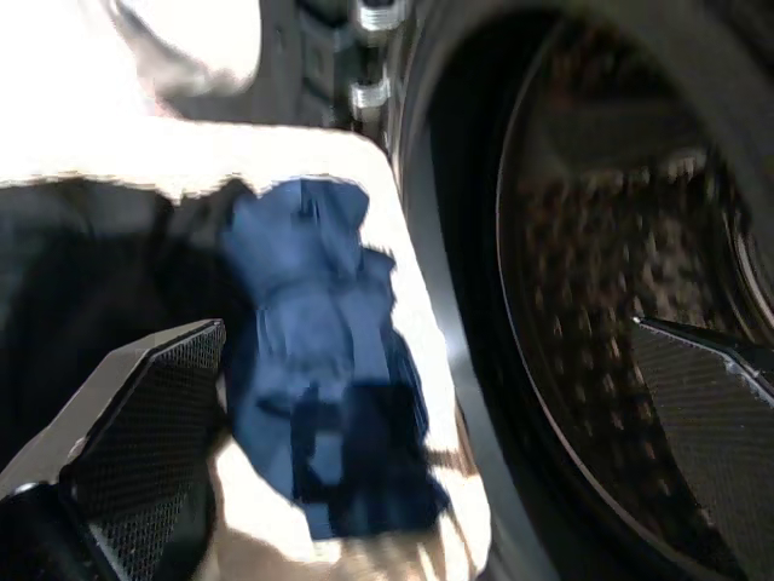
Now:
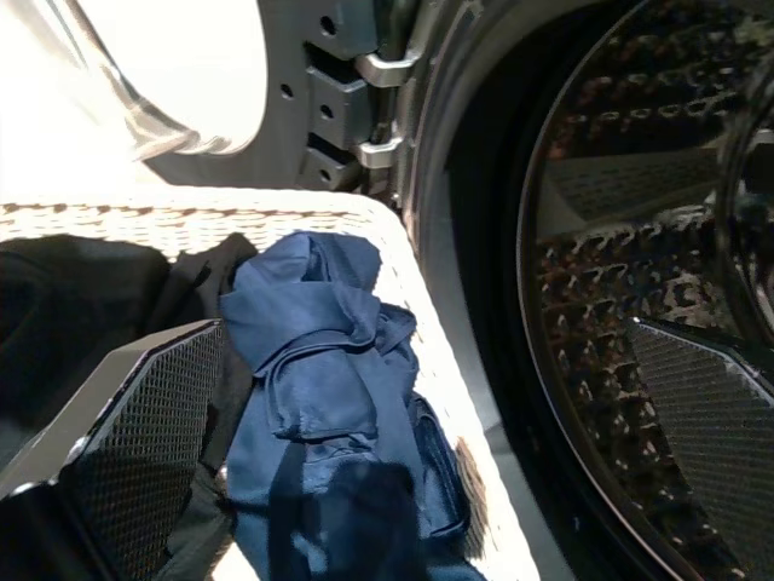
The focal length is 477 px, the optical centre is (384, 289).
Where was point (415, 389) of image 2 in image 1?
[393, 327]
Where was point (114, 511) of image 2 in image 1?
on the gripper
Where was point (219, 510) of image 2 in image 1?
[220, 419]
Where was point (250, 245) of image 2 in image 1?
[248, 189]
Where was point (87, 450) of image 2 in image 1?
on the gripper
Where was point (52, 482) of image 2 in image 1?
on the gripper
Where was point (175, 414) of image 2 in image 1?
on the gripper
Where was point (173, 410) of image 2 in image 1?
on the gripper
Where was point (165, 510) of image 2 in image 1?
on the gripper
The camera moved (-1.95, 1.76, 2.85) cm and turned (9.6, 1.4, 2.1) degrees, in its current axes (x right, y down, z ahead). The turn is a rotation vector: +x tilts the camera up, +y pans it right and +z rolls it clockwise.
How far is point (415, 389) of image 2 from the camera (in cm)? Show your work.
Match in image 1: (393, 327)
Lens distortion: small
With the camera's turn undone = (393, 327) rotated by (-9.6, -1.4, -2.1) degrees = (384, 409)
Disparity in x = 384 - 415 = -31 px
Pixels from centre = 384 - 384 = 0 px
Depth = (focal length * move right - pixels from centre * move ahead) / disparity = (477 * (-1.95) - 0 * 2.85) / (-31) = (-930.15 - 0) / (-31) = -930.15 / (-31) = 30.0 cm
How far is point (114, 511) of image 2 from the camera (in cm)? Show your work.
Match in image 1: it moves with the camera, so can't triangulate
Estimated depth: about 6.5 cm
